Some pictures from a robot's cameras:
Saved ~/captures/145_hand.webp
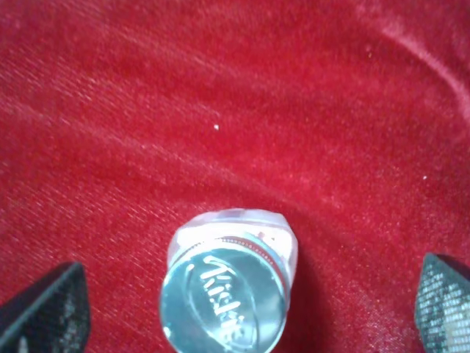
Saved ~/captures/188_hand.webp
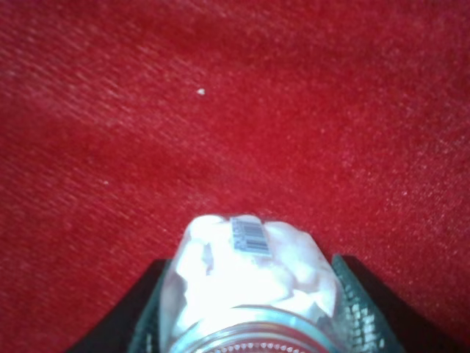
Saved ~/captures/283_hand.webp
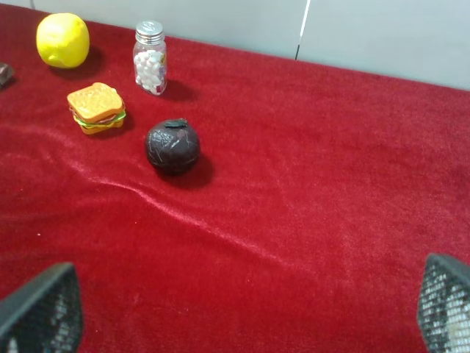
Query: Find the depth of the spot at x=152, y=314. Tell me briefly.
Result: 383mm, roughly.
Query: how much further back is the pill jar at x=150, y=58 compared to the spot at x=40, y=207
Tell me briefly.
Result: By about 91mm.
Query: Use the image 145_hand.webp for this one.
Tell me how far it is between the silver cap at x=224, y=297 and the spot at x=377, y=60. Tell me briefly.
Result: I get 127mm.
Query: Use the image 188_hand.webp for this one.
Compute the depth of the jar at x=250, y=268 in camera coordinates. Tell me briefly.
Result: I'd say 95mm.
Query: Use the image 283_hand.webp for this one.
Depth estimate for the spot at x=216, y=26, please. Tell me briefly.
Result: The spot at x=216, y=26 sits about 661mm away.
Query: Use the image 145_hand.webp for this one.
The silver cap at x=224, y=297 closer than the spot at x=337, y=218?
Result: Yes.
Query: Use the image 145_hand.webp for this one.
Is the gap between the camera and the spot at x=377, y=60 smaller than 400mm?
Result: Yes.
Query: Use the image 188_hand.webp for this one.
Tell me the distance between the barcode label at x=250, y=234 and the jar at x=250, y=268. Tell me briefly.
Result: Somewhere around 19mm.
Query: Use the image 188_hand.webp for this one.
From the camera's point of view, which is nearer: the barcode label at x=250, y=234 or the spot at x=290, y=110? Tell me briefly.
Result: Looks like the barcode label at x=250, y=234.
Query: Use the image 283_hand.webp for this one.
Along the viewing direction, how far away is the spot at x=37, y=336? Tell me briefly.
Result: The spot at x=37, y=336 sits about 103mm away.
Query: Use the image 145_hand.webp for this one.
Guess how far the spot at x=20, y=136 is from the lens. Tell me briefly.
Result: It's 196mm away.
